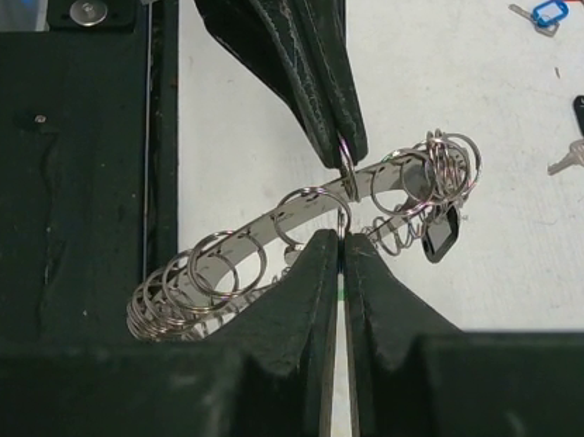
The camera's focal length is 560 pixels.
which of the surface at column 21, row 77 and the surface at column 498, row 427 does the camera see from farther away
A. the surface at column 21, row 77
B. the surface at column 498, row 427
Answer: A
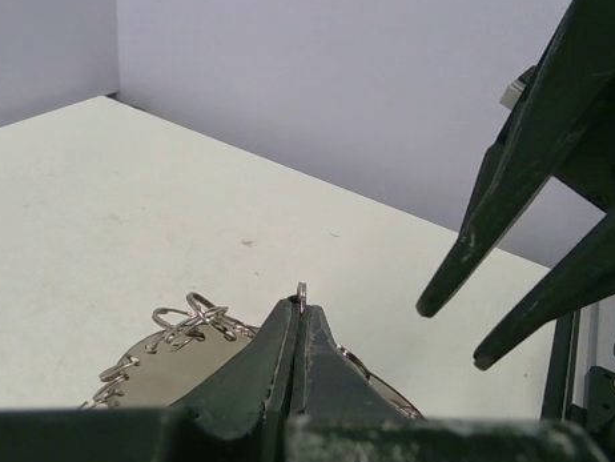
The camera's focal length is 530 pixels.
which of the surface at column 336, row 68 and the surface at column 113, row 100 does the camera see from farther away
A. the surface at column 336, row 68
B. the surface at column 113, row 100
Answer: B
